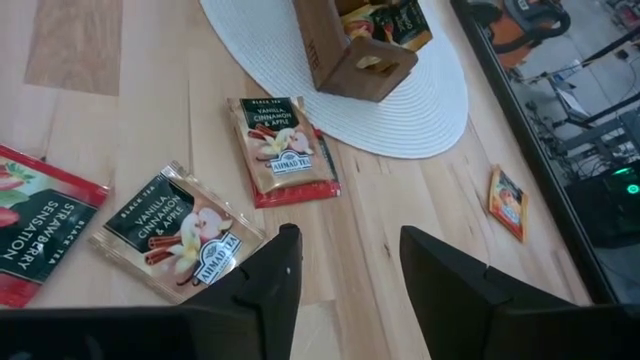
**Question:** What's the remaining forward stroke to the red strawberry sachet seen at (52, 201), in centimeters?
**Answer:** 5.4 cm

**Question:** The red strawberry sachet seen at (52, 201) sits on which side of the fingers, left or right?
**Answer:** left

